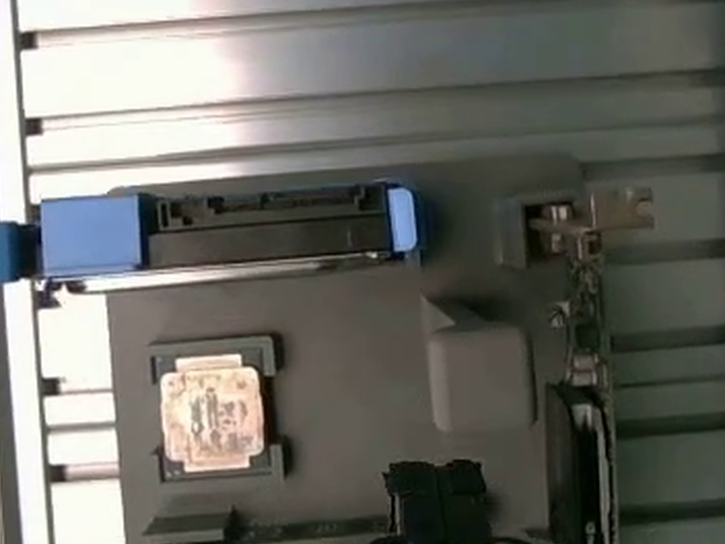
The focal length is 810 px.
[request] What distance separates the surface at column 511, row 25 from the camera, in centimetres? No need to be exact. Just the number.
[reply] 37
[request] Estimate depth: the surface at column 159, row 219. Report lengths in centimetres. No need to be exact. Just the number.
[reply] 22
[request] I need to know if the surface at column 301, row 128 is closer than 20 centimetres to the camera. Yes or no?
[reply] No
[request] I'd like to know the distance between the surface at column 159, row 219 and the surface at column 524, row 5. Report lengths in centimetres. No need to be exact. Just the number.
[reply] 23
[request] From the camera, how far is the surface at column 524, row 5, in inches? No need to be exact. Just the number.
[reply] 14
